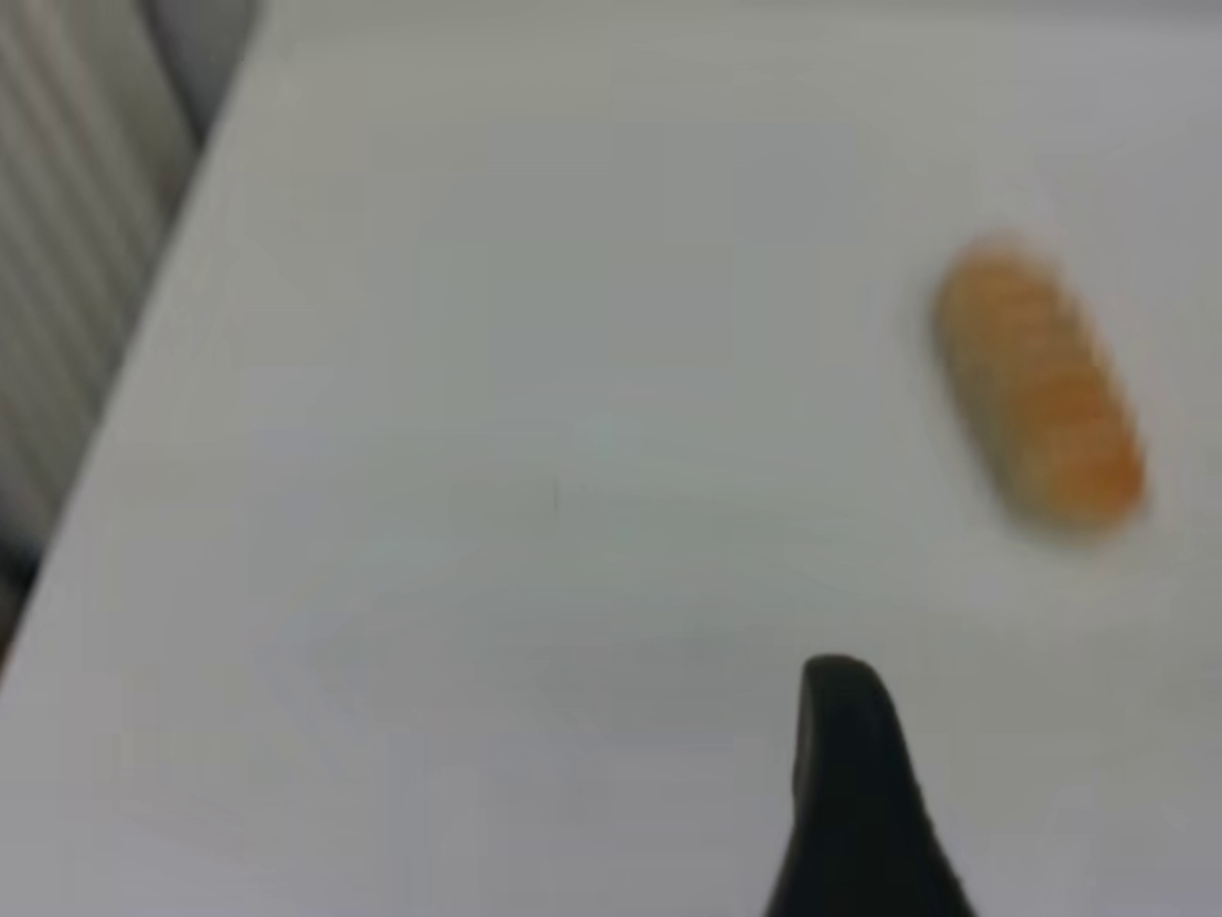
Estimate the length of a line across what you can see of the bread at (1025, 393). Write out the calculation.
Physical span ≈ 6.3 cm
Endpoints: (968, 419), (1102, 359)
Span in pixels = sqrt((1102 - 968)^2 + (419 - 359)^2) = 147 px
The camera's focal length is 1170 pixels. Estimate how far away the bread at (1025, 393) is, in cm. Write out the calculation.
Distance = focal length * physical span / span in pixels = 1170 * 6.3 / 147 = 50.1 cm
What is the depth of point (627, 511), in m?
0.52
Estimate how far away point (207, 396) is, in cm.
55.5
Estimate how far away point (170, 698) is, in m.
0.47
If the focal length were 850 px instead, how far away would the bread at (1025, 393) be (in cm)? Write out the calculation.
Distance = focal length * physical span / span in pixels = 850 * 6.3 / 147 = 36.4 cm
